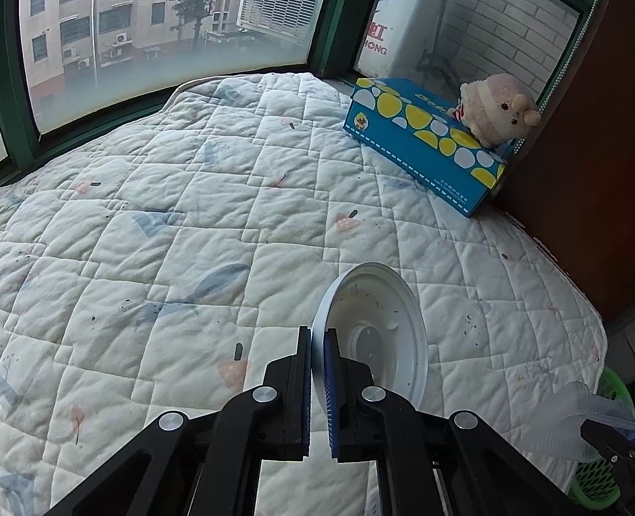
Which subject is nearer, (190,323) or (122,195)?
(190,323)

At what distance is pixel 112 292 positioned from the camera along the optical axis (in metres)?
0.20

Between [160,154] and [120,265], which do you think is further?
[160,154]

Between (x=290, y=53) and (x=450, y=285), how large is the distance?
0.55 meters

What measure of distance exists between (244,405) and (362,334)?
86 millimetres

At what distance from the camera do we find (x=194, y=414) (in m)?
0.16

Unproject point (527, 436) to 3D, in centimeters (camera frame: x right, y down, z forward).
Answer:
(19.6, 16.5, 19.0)

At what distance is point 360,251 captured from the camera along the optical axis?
278 mm

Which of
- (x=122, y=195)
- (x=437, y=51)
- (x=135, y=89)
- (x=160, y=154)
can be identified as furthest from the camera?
(x=437, y=51)

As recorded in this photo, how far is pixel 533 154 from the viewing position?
12.80 inches

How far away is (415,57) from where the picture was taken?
72.9 centimetres

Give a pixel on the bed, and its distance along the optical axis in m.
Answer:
(168, 232), 0.245 m

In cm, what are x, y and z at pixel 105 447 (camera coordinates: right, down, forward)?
(-13.8, 12.4, 13.0)

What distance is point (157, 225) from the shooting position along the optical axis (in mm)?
247

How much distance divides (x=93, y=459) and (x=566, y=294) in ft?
1.81

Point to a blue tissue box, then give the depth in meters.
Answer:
[426,145], 0.334 meters

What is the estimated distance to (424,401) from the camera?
20.2 centimetres

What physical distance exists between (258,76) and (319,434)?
531mm

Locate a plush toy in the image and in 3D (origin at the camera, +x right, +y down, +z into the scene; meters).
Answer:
(497, 113), at (0.200, -0.161, 0.262)

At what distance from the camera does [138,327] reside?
188 millimetres

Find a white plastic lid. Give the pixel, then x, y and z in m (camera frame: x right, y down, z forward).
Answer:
[377, 335], at (0.032, 0.040, 0.151)
